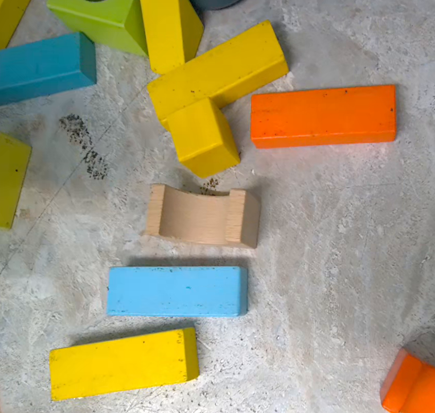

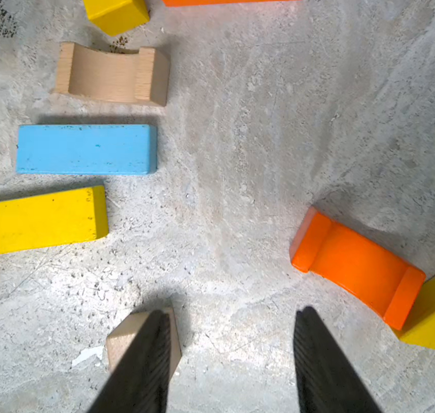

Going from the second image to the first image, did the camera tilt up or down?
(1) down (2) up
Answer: 2
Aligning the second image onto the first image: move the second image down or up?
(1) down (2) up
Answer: 1
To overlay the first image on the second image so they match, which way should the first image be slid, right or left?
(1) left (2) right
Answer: 1
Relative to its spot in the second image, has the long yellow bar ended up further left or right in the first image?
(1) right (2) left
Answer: 1
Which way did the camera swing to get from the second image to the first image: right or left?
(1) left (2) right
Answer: 1
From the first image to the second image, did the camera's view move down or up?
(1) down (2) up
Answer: 1
